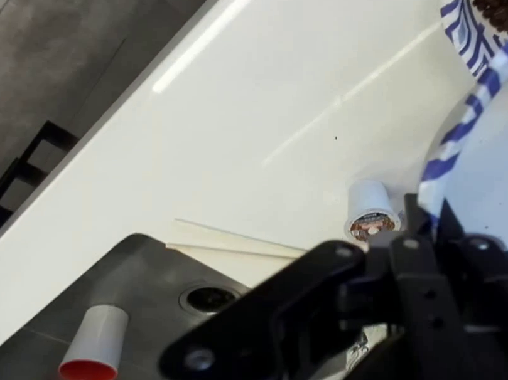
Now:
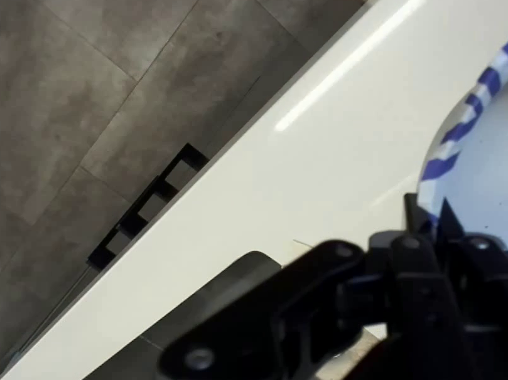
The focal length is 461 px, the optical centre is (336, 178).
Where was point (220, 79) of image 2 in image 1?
[79, 42]
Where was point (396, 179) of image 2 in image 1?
[270, 154]
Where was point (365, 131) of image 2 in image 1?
[234, 112]
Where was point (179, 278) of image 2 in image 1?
[58, 270]
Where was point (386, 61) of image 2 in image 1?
[247, 46]
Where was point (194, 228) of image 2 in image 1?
[67, 219]
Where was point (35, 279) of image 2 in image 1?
out of view
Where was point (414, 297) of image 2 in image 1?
on the gripper
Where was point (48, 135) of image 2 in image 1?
out of view
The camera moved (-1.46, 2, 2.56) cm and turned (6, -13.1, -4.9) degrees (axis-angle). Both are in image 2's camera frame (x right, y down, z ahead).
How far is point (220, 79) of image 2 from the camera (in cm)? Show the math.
Match in image 1: (79, 42)
Lens distortion: small
Corrected for the turn = (79, 42) rotated by (-6, 13.1, 4.9) degrees = (217, 88)
Disparity in y = 88 - 79 = 9 px, too small to triangulate
Estimated depth ≈ 130.7 cm
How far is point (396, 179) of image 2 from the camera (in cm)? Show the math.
Match in image 1: (270, 154)
Lens distortion: small
Corrected for the turn = (270, 154) rotated by (-6, 13.1, 4.9) degrees = (376, 201)
Disparity in y = 201 - 179 = 22 px
Pixels from centre = 201 - 178 = 23 px
Depth = (focal length * move down - pixels from centre * move ahead) / disparity = (461 * 2 - 23 * 2.56) / 22 = (922 - 58.88) / 22 = 863.12 / 22 = 39.2 cm
